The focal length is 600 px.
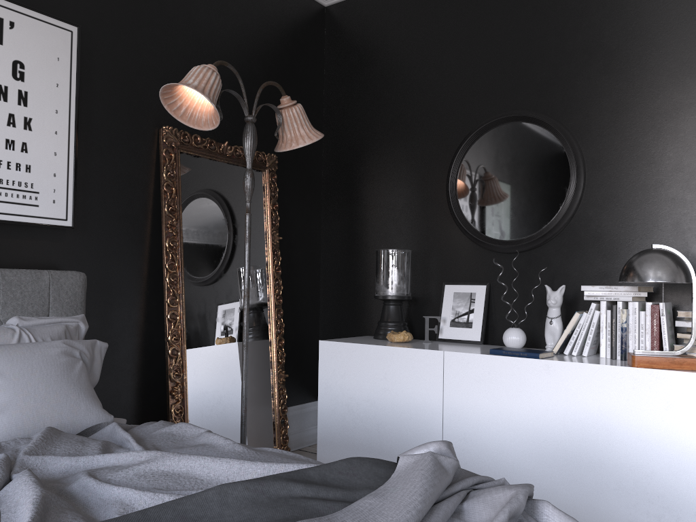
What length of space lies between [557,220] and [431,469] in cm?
250

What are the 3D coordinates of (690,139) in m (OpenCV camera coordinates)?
(1.89, -0.74, 3.32)

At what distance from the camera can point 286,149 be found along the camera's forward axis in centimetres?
354

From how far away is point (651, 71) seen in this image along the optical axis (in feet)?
11.3

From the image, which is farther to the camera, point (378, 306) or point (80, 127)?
point (378, 306)

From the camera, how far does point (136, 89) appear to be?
11.5 ft

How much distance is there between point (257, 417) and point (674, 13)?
11.5 feet

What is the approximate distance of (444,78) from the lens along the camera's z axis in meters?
4.25

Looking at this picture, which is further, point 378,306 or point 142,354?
point 378,306

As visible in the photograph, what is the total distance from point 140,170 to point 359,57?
6.75 ft

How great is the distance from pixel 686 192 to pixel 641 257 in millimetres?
761

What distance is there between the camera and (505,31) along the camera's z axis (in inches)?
157

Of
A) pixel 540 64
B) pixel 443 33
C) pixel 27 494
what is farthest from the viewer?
pixel 443 33

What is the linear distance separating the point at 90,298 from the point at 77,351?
0.76 m

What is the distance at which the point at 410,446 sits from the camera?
11.7 ft

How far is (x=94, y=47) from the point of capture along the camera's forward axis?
130 inches

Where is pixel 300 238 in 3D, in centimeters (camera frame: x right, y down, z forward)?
(-37, -26, 467)

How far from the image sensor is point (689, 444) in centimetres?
271

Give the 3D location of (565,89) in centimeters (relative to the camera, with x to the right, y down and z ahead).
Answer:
(135, -114, 374)

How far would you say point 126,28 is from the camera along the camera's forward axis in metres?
3.45

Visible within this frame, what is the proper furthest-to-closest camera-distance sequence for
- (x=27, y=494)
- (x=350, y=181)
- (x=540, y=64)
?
1. (x=350, y=181)
2. (x=540, y=64)
3. (x=27, y=494)

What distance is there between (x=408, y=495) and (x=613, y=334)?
2163mm
